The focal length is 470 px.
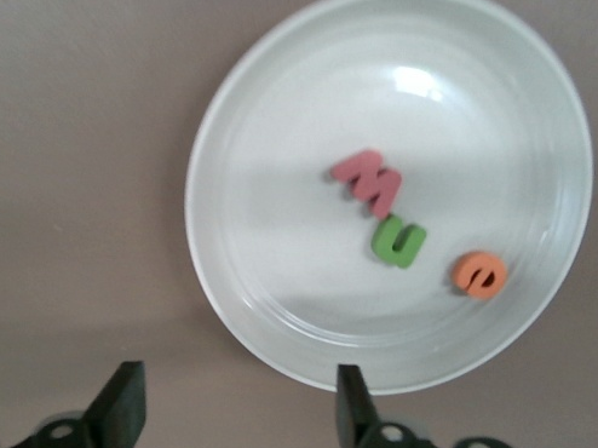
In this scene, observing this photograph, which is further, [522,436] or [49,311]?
[522,436]

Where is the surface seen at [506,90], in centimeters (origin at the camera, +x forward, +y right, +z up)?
(23.0, 10.0, 6.5)

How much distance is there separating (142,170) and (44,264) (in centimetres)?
7.1

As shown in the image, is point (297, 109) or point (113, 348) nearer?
point (297, 109)

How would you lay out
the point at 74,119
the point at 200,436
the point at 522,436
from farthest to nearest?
the point at 522,436 → the point at 200,436 → the point at 74,119

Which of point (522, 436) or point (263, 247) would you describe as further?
point (522, 436)

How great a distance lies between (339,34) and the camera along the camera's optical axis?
212 mm

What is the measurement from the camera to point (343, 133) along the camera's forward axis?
0.23 meters

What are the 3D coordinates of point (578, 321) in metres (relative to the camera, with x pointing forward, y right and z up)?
(0.288, 0.166, -0.058)

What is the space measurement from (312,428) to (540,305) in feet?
0.48

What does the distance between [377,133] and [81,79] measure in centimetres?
14.4

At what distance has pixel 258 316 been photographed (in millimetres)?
243

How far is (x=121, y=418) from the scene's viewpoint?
0.13 m

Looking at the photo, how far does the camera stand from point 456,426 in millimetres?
296

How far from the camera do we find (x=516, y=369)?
0.29m

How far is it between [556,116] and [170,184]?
191mm

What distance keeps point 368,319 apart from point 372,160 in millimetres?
88

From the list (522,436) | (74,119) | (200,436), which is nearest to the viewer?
(74,119)

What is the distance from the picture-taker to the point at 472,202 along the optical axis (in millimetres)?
250

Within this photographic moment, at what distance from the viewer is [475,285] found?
0.26m

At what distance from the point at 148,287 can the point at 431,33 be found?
7.39 inches

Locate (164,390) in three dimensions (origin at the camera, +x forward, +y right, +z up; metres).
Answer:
(0.261, -0.076, -0.094)

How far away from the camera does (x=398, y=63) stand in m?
0.22
